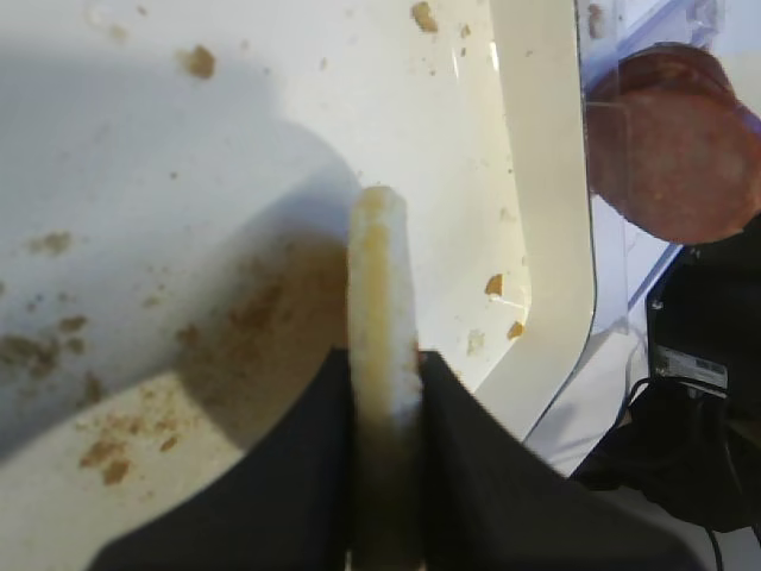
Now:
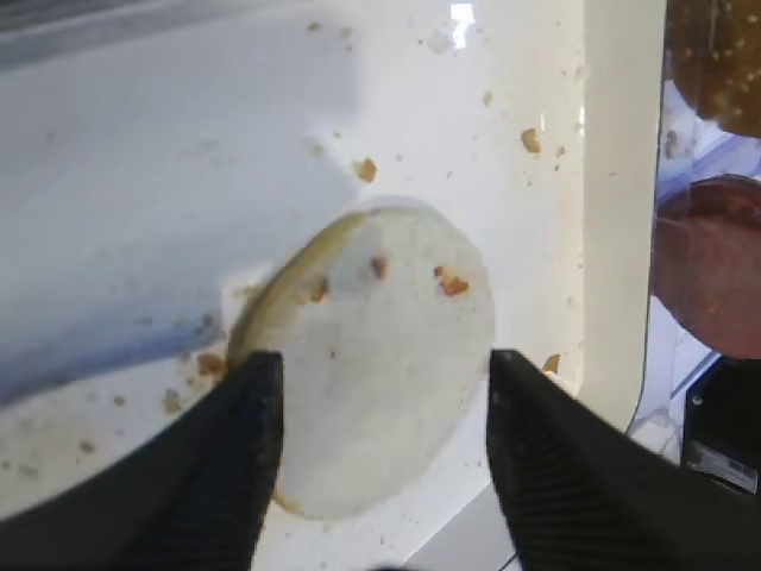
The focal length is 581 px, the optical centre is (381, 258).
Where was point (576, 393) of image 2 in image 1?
[526, 316]
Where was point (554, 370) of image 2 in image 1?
[498, 292]
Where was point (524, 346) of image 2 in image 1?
[460, 270]
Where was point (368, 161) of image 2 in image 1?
[200, 49]
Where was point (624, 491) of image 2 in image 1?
on the gripper
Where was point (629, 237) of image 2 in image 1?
[558, 126]
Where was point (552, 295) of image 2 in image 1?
[483, 208]
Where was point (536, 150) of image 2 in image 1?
[433, 29]
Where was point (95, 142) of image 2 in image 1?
out of view
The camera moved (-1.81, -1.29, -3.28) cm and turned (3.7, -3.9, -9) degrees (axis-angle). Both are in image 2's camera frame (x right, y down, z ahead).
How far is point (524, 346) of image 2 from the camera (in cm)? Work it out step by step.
Same point in image 1: (460, 270)
Lens distortion: small
Without the rotation = (460, 270) rotated by (-3.7, 3.9, 9) degrees = (495, 323)
Shift in x = 495 − 524 = -29 px
Pixels from centre = 495 − 381 = 114 px
Depth = (focal length × move right − pixels from centre × move ahead) / shift = (581 × (-1.81) − 114 × (-3.28)) / (-29) = (-1051.61 − (-373.92)) / (-29) = -677.69 / (-29) = 23.4 cm
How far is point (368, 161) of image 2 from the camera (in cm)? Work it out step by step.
Same point in image 1: (200, 49)
Lens distortion: small
Without the rotation = (200, 49) rotated by (-3.7, 3.9, 9) degrees = (276, 72)
Shift in x = 276 − 368 = -92 px
Pixels from centre = 276 − 381 = -105 px
Depth = (focal length × move right − pixels from centre × move ahead) / shift = (581 × (-1.81) − (-105) × (-3.28)) / (-92) = (-1051.61 − 344.4) / (-92) = -1396.01 / (-92) = 15.2 cm
